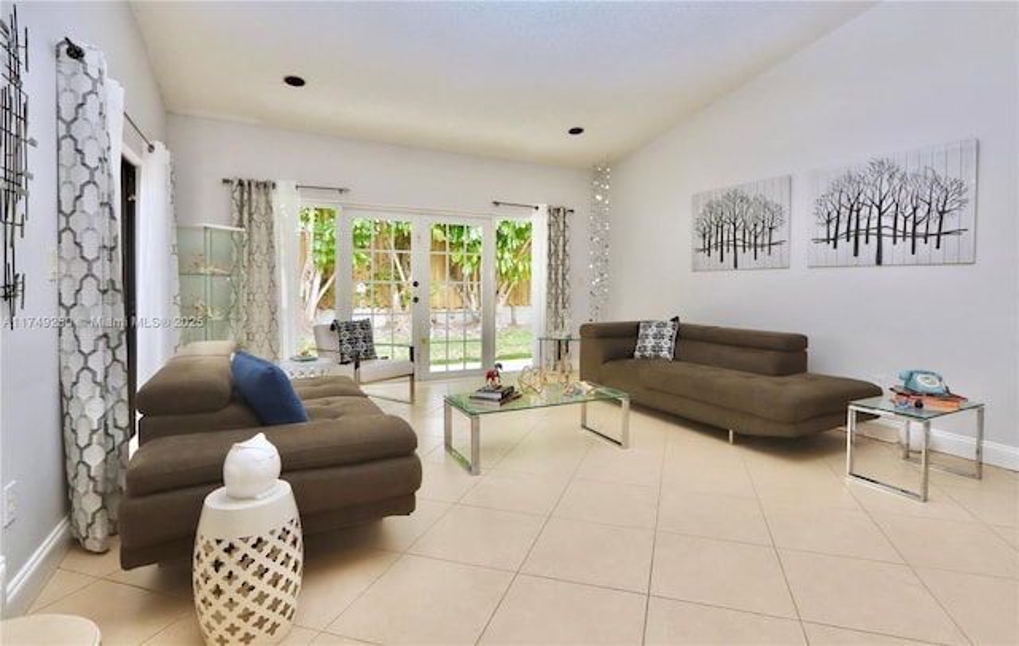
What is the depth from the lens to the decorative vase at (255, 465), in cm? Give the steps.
Opposite edges: (257, 433), (256, 498)
Physical size parallel to the image plane ≈ 18.4 cm
Size in the image = √((257 - 256)² + (498 - 433)²) = 65 px
Focal length ≈ 490 px
Distance = focal length × physical size / size in the image = 490 × 18.4 / 65 = 138.7 cm
